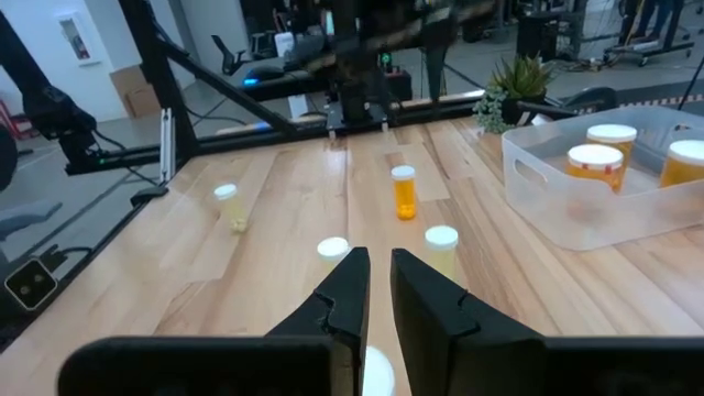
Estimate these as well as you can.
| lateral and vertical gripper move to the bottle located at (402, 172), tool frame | Right: 4.5 cm; down: 5.7 cm. |
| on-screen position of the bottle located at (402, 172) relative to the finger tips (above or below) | Above. |
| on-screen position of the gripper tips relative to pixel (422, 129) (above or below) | Below. |
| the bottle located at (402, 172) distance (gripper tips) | 30.2 cm. |
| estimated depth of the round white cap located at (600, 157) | 34.4 cm. |
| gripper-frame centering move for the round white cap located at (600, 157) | Right: 22.9 cm; down: 2.7 cm. |
